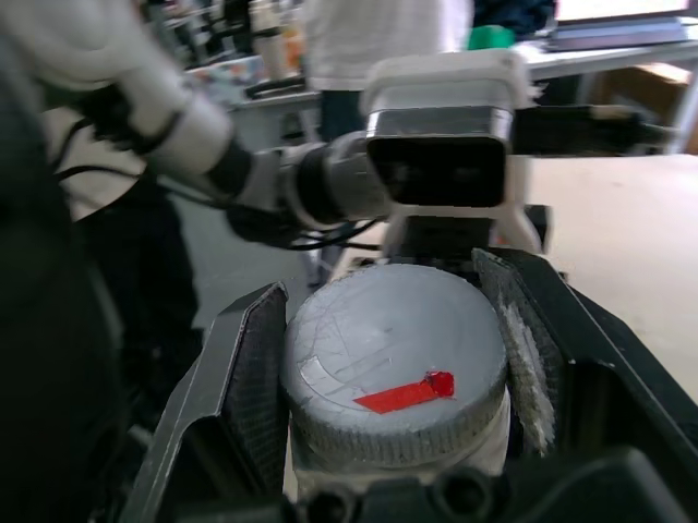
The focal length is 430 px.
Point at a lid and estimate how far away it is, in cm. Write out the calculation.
Pixel: (392, 354)
Edges: (283, 365), (505, 365)
Size in the image = 505 - 283 = 222 px
Physical size ~ 4.2 cm
Distance from the camera = focal length * physical size / size in the image = 430 * 4.2 / 222 = 8.1 cm
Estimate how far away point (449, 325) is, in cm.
8.5
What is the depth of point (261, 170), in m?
0.324
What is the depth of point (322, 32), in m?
0.953
